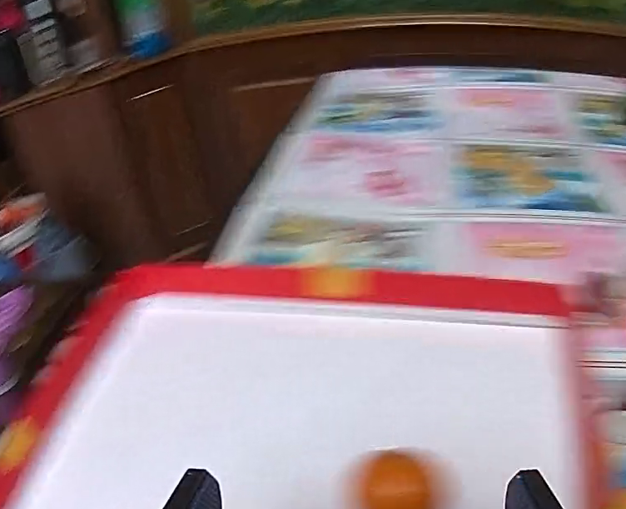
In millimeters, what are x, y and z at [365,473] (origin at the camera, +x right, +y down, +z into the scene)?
(17, 75, 166)

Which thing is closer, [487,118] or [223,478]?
[223,478]

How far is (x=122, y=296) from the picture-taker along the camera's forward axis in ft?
0.996

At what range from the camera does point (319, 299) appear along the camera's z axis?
11.17 inches

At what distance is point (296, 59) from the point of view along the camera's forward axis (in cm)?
134.8

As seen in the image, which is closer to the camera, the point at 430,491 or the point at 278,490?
the point at 430,491

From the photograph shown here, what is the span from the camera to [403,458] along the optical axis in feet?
0.552

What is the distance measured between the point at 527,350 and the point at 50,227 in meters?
1.598

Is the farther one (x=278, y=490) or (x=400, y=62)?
(x=400, y=62)

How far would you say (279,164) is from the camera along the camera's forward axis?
468 mm

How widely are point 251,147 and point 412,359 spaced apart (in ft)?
4.488

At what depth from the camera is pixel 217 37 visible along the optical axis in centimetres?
137.4

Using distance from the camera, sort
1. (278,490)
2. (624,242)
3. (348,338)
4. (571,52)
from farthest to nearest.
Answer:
1. (571,52)
2. (624,242)
3. (348,338)
4. (278,490)

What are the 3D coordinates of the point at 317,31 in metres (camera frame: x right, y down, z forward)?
(0.001, -0.600, 1.286)

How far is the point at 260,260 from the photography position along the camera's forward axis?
0.349 meters

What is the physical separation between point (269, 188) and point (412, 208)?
0.397 ft

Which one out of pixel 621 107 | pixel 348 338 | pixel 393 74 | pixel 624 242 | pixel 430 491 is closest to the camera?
pixel 430 491

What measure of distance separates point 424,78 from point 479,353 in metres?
0.489

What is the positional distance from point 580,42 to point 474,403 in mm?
1291

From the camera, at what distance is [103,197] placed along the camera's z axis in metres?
1.534

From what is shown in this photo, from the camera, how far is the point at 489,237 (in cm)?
34.9

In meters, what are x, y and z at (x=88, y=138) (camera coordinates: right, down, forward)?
(-0.668, -0.364, 1.411)

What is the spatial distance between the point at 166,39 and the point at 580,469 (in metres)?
1.486
